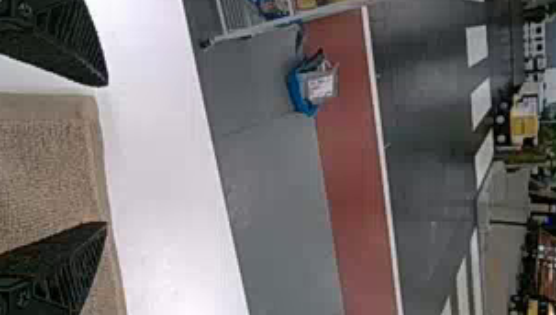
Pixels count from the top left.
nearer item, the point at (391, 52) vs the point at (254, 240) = the point at (254, 240)
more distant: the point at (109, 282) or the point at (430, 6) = the point at (430, 6)
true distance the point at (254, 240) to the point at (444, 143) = 11.3 feet
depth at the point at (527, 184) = 28.0 feet
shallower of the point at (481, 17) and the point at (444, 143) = the point at (444, 143)
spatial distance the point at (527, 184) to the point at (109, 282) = 32.3 feet
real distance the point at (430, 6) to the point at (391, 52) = 4.6 feet
